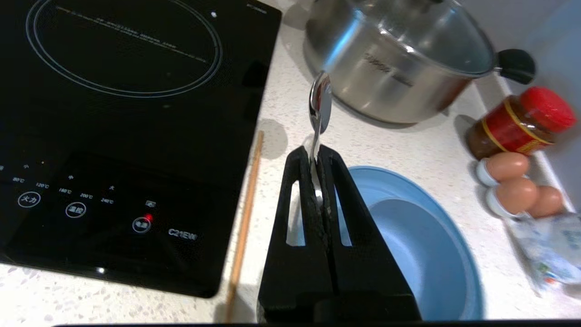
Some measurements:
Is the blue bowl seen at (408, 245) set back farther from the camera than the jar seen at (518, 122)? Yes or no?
no
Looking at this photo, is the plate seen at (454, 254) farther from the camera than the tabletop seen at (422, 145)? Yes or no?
no
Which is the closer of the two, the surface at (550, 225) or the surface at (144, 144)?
surface at (144, 144)
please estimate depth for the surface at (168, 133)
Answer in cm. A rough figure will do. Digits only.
29
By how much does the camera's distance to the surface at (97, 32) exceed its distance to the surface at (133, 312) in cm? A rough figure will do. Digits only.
12
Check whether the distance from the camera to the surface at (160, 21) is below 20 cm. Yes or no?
no
